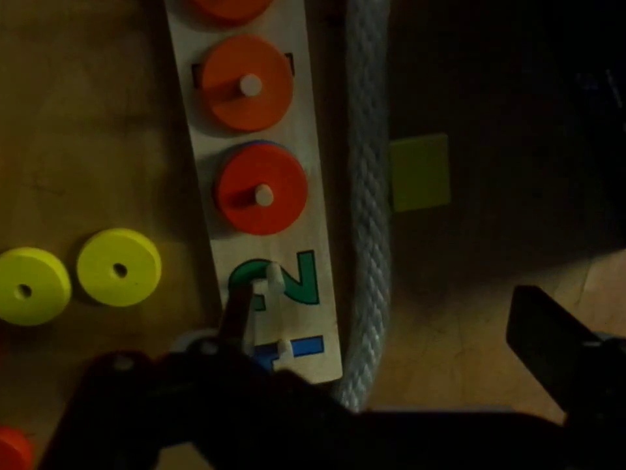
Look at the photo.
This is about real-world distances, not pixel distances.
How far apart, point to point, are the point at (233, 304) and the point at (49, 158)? About 0.119 m.
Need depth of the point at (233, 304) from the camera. About 0.140 m.
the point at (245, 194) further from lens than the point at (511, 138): Nope.
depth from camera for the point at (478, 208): About 0.238 m.
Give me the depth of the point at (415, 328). About 0.255 m.
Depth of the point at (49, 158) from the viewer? About 0.199 m.
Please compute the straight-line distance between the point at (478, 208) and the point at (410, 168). About 0.048 m.
